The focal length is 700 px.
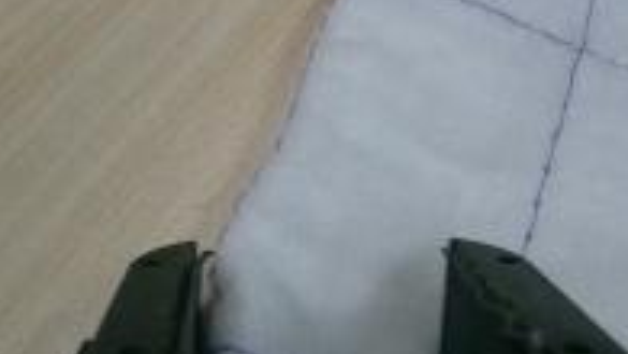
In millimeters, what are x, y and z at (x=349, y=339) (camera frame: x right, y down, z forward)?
(5, 22, 91)

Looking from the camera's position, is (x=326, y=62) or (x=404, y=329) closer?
(x=404, y=329)

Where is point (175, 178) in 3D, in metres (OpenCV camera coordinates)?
(-0.024, 0.000, 0.120)

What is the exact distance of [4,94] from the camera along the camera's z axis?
0.124m

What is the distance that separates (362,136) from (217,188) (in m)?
0.027

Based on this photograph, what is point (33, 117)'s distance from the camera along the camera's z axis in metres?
0.122

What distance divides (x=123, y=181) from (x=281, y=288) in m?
0.041

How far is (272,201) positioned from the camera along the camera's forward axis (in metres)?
0.099

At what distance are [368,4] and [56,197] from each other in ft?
0.207

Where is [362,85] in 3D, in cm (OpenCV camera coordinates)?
(0.7, -1.4, 11.4)

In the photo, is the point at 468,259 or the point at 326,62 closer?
the point at 468,259

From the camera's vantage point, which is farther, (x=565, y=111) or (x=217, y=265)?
(x=565, y=111)

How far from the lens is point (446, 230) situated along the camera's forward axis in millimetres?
102

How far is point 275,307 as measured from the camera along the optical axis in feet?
0.297

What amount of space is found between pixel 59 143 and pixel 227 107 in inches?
1.19

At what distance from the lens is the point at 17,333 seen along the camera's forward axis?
0.104m

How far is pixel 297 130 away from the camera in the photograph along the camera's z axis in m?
0.107

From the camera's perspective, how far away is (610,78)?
0.125 meters

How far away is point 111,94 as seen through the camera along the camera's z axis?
4.97 inches

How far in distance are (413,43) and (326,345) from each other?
2.23 inches

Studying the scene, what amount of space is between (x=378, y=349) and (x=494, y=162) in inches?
1.46
